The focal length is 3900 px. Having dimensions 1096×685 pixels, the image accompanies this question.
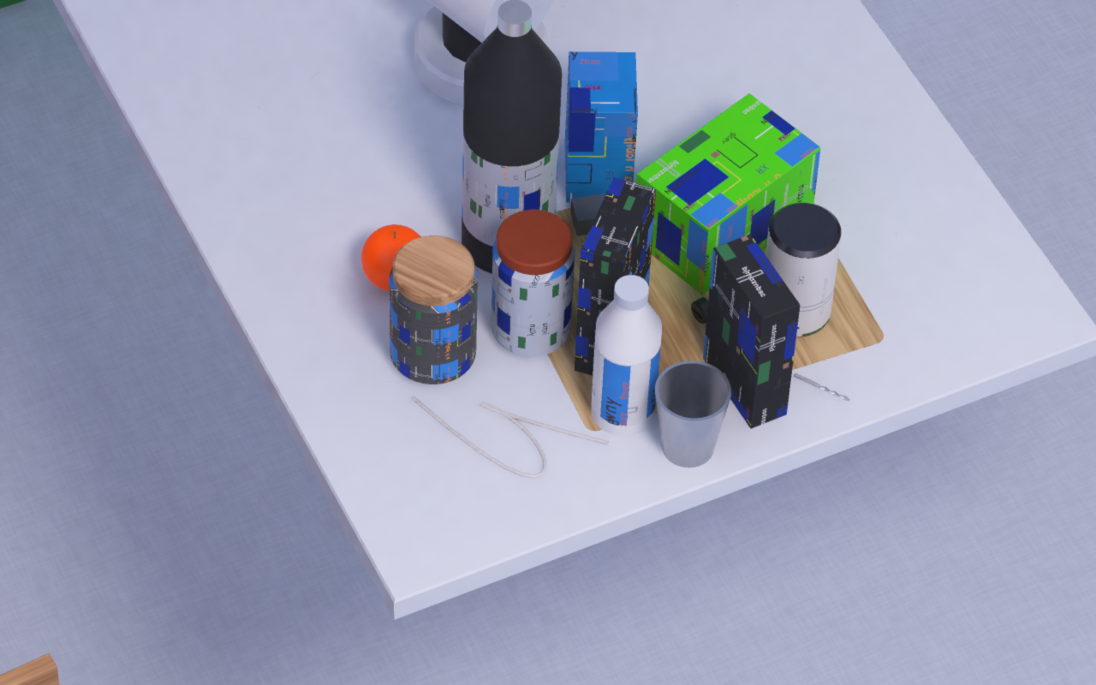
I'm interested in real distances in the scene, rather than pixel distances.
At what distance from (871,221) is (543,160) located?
1.170 ft

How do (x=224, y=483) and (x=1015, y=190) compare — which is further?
(x=1015, y=190)

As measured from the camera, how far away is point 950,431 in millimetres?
4452

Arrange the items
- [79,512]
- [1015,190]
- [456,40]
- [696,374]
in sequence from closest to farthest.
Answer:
[696,374], [456,40], [79,512], [1015,190]

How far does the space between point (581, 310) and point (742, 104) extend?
0.29m

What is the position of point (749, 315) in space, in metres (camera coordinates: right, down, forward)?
(0.178, -0.024, 3.449)

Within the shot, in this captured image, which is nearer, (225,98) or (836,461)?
(225,98)

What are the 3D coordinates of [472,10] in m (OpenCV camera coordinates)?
(-0.072, -0.314, 3.687)

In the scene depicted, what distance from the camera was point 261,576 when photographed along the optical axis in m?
4.30

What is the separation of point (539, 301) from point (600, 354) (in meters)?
0.09

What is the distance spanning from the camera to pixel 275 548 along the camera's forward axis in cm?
432.4

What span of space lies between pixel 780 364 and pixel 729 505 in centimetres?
90.3

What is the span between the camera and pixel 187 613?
4266mm

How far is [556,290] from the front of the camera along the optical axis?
352.2 centimetres

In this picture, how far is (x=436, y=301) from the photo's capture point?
347.5cm

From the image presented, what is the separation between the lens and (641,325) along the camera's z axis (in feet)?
11.27

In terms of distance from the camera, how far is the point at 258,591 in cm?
428.7
